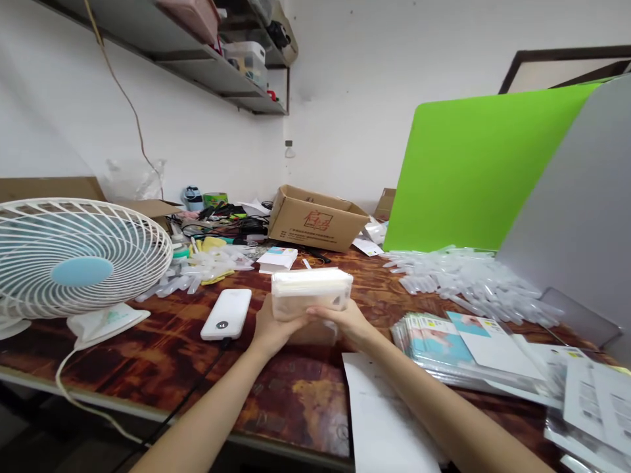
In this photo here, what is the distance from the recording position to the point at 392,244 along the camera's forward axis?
0.80 meters

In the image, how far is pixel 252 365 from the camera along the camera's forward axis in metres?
0.28

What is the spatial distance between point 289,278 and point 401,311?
0.33 m

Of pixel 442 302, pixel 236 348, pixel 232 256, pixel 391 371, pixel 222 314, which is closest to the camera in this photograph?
pixel 391 371

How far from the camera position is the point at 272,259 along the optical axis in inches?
24.71

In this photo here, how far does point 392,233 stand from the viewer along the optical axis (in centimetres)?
77.3

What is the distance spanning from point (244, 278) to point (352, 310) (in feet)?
1.17

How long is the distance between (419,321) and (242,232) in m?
0.70

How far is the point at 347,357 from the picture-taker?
33.3 cm

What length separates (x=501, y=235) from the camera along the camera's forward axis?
0.69m

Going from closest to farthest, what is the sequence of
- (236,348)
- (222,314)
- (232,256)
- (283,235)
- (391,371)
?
(391,371) → (236,348) → (222,314) → (232,256) → (283,235)

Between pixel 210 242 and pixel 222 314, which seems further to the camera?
pixel 210 242

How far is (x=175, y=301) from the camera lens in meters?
0.46

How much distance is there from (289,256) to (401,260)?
15.13 inches

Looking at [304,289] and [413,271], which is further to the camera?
[413,271]

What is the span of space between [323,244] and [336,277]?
1.391 ft

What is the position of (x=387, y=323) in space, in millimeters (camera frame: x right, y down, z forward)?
(152, 244, 446)

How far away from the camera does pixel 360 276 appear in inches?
24.48

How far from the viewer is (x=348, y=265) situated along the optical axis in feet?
2.29

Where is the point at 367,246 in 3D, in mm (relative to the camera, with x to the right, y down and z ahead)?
(196, 50, 808)

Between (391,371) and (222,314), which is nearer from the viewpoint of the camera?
(391,371)

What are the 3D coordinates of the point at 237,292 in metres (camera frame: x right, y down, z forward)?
(-0.180, 0.172, 0.460)

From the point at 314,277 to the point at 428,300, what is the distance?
1.254ft
